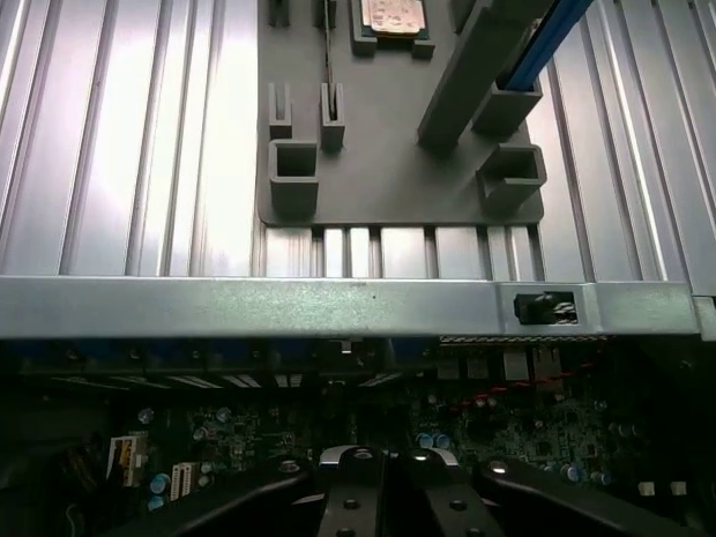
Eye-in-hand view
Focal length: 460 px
The distance from the camera to pixel column 395, row 79 is 36.1 cm.
The motherboard at column 218, row 435 has a depth from the camera of 25.0 cm.
In this image, the depth of pixel column 469, row 394 is roughly 27.1 cm.
Of pixel column 703, row 146 and pixel column 372, row 404, the one with the larger depth is pixel column 703, row 146.
Looking through the camera, pixel column 187, row 186 is about 31.6 cm away.
From the motherboard at column 218, row 435 to pixel column 395, row 79 it is 28.8 cm.
The image puts pixel column 641, row 280 at a depth of 33.9 cm.
